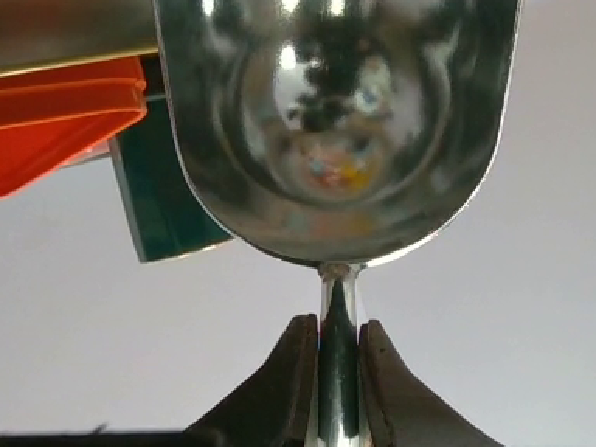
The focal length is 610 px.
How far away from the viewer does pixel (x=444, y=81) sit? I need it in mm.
115 mm
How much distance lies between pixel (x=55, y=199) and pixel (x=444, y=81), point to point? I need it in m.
0.569 m
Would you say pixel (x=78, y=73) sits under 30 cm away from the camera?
yes
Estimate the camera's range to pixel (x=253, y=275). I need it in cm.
72.5 cm
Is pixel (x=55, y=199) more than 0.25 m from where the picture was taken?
yes
